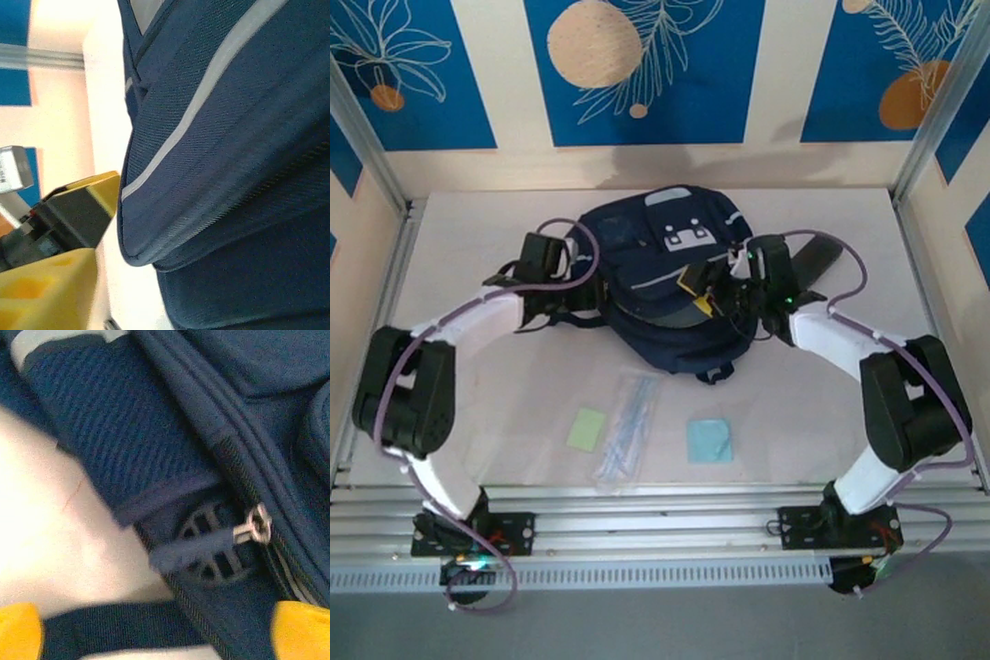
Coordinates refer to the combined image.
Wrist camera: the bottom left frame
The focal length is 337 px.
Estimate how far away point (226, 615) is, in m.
0.124
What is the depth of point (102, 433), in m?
0.123
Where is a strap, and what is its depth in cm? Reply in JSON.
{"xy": [109, 632], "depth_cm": 16.0}
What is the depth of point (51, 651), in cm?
15.0
